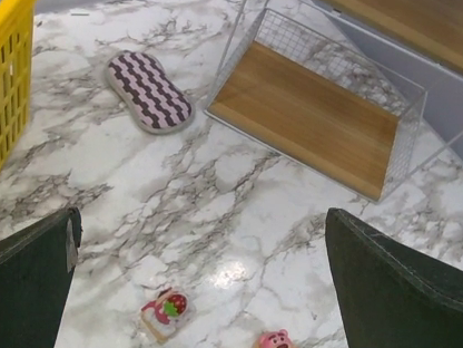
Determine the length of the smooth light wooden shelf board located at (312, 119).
11.3 inches
